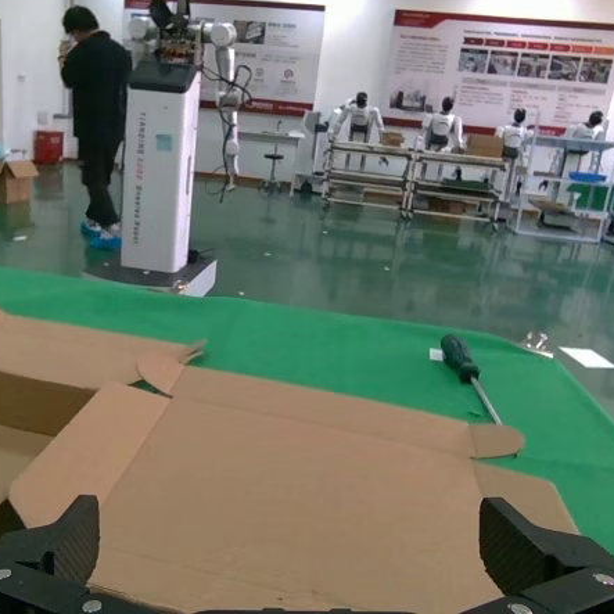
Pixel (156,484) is 6 centimeters above the work surface.
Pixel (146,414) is 6 centimeters above the work surface.
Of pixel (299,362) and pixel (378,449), pixel (299,362) is lower.
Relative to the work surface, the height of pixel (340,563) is 5 centimeters.
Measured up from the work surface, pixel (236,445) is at 6 centimeters.
